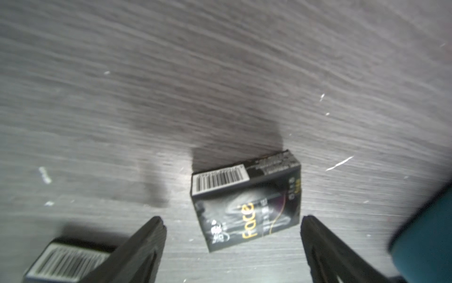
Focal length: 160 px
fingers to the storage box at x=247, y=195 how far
I estimate 0.026 m.
